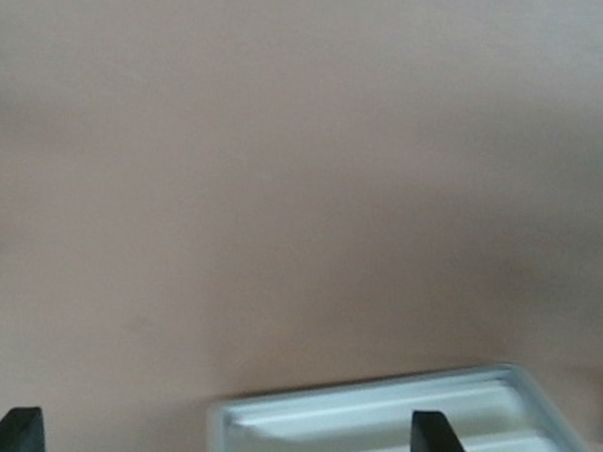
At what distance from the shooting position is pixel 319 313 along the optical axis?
1.833ft

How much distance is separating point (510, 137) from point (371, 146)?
11.5 cm

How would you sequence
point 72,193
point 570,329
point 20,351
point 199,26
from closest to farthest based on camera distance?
point 199,26, point 72,193, point 20,351, point 570,329

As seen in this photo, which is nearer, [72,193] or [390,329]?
[72,193]

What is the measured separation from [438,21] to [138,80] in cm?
23.1

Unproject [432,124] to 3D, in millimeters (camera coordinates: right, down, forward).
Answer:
(103, -82, 500)

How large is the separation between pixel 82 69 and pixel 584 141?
0.405 m

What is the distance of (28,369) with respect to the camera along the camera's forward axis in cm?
55.2

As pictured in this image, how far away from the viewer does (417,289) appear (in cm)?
55.9

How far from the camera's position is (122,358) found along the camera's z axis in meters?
0.557

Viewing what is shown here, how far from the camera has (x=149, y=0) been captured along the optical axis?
17.38 inches

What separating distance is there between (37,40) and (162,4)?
97 mm

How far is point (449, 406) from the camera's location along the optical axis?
1.911ft

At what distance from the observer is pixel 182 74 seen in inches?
18.29

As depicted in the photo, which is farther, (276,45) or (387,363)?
(387,363)

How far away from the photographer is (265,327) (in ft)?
1.832

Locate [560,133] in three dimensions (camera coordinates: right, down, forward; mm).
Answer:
(210, -76, 515)

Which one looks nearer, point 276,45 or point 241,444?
point 276,45

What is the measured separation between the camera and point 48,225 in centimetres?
50.0

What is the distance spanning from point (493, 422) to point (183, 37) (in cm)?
43.8

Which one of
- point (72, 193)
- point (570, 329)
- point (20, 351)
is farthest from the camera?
point (570, 329)

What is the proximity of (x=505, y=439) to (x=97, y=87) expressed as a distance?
1.412 ft

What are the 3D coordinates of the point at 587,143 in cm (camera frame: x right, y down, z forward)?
(23.5, -6.8, 52.1)
